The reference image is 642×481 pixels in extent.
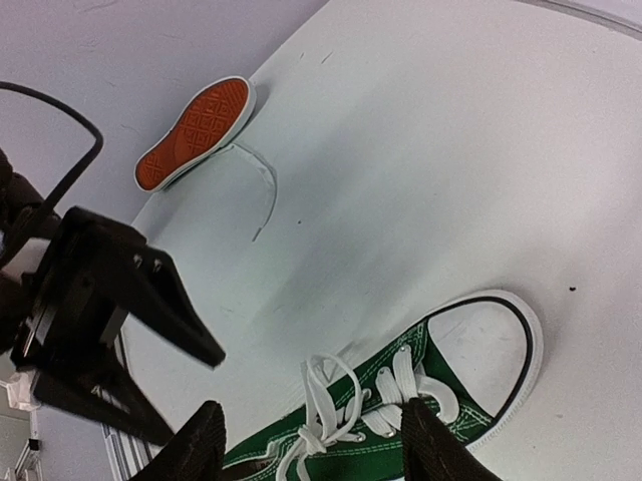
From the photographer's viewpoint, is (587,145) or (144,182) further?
(144,182)

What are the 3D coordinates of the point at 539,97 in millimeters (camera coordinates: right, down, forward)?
(197, -125, 240)

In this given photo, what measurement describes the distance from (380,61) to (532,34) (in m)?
0.182

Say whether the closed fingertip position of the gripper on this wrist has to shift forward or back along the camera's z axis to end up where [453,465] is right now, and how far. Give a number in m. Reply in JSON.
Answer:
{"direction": "back", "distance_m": 0.035}

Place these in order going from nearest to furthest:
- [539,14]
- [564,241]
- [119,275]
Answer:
[119,275] → [564,241] → [539,14]

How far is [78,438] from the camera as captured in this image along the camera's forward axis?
44.6cm

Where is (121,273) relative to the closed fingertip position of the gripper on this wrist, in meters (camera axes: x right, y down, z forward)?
(-0.089, -0.037, 0.046)

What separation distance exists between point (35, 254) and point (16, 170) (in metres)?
0.487

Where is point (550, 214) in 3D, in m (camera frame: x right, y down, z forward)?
(0.168, -0.019, 0.207)

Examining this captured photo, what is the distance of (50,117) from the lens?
0.431 meters

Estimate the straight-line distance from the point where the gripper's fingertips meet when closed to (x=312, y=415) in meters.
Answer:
0.116

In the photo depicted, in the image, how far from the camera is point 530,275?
0.203 m

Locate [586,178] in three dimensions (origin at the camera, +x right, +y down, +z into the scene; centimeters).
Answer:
(20.0, -4.6, 19.7)

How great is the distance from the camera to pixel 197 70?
519mm

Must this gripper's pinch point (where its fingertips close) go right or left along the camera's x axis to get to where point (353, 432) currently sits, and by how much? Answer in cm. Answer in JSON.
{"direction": "right", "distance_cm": 2.1}

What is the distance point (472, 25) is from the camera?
0.314m

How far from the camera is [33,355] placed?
13.9 cm

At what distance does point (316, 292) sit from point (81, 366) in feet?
0.648

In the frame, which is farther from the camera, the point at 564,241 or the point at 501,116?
the point at 501,116

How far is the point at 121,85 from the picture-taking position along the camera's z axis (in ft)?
1.539

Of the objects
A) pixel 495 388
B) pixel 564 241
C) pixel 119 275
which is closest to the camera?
pixel 119 275

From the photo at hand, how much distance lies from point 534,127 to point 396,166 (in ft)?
0.422

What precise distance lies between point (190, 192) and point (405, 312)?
15.14 inches

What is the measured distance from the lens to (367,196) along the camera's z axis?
0.308m

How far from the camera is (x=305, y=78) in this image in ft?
1.480

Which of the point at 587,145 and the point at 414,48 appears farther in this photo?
the point at 414,48

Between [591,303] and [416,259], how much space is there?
0.442 feet
